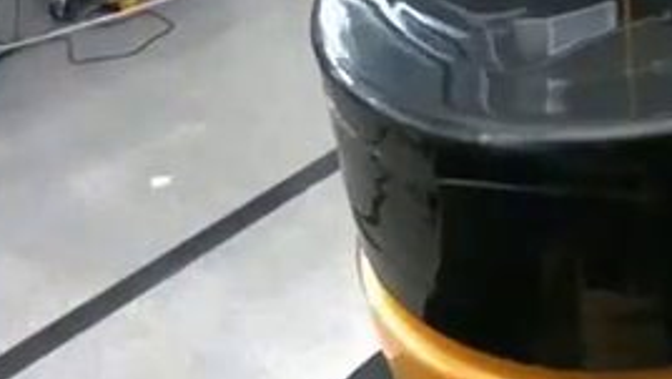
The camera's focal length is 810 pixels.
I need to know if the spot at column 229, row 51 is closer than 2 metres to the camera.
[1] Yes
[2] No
[2] No
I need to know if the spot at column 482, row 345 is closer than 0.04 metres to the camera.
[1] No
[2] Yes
[1] No
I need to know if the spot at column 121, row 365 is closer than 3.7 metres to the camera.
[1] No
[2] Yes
[2] Yes
